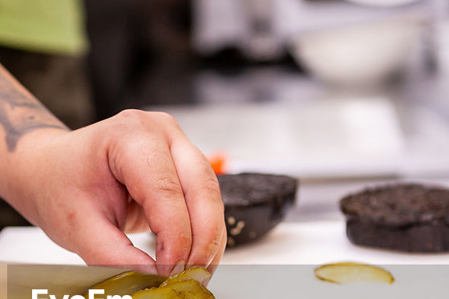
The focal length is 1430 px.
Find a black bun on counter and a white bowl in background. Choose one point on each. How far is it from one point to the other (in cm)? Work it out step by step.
Black bun on counter: at (424, 218), depth ~ 91.3 cm
White bowl in background: at (358, 50), depth ~ 160.4 cm
Gap across the image ~ 23.4 cm
Depth gap = 160.4 - 91.3 = 69.1 cm
Straight-line distance = sqrt(gap across the image**2 + depth gap**2) = sqrt(23.4**2 + 69.1**2) = 73.0 cm
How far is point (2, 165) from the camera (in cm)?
90.0
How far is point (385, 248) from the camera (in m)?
0.93
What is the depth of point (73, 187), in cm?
85.6
